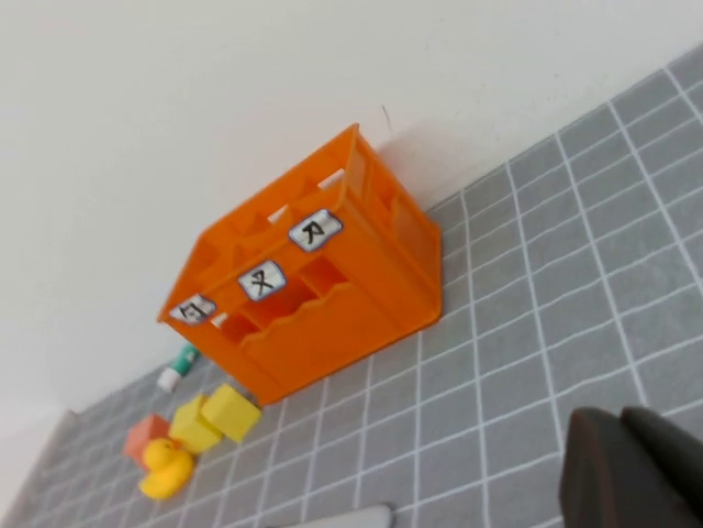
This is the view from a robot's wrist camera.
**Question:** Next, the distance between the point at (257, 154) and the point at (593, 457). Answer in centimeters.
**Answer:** Roughly 58.4 centimeters

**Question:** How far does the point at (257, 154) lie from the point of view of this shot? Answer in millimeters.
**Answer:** Roughly 649 millimeters

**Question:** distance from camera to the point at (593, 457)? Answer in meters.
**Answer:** Roughly 0.098 meters

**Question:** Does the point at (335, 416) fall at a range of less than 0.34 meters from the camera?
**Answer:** No

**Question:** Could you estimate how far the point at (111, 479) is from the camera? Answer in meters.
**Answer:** Roughly 0.741 meters

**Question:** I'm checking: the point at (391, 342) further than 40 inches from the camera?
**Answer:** No

